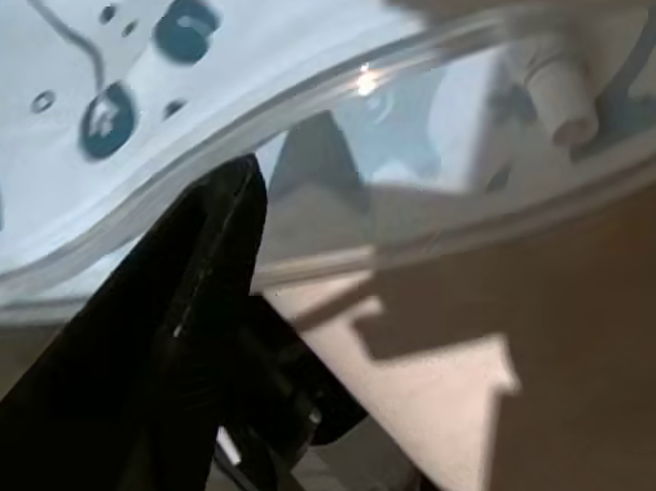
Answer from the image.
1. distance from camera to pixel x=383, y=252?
From the viewpoint of this photo, pixel x=383, y=252 is 230 mm away.
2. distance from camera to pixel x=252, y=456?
From the viewpoint of this photo, pixel x=252, y=456 is 430 mm away.
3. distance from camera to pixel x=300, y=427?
From the viewpoint of this photo, pixel x=300, y=427 is 501 mm away.
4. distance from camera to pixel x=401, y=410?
From the viewpoint of this photo, pixel x=401, y=410 is 247 mm away.
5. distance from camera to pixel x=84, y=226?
From the viewpoint of this photo, pixel x=84, y=226 is 132 mm away.
